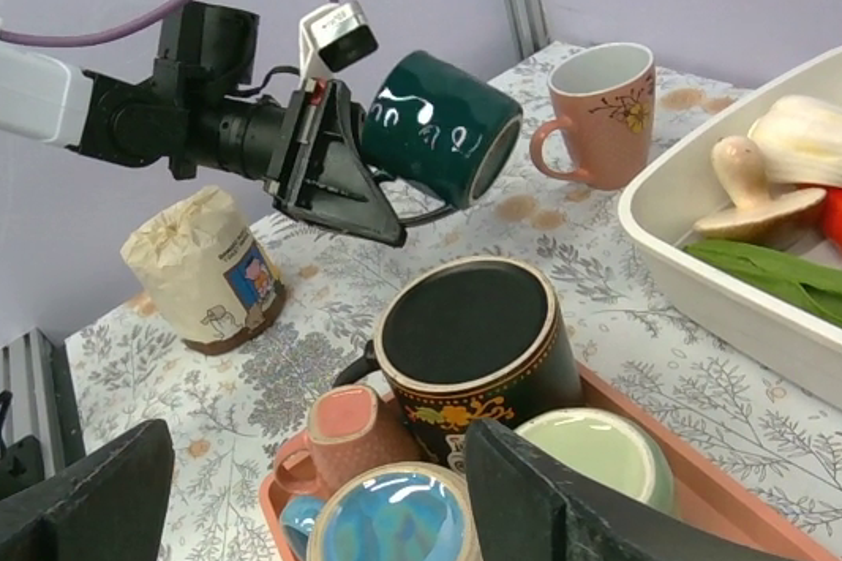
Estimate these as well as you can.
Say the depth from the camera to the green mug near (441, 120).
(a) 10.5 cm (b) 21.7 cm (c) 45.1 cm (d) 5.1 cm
c
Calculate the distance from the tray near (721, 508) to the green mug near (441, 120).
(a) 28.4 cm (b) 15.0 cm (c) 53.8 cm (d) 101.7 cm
a
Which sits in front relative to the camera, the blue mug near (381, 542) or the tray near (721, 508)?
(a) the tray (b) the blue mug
b
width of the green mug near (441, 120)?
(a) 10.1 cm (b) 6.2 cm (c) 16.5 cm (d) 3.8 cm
a
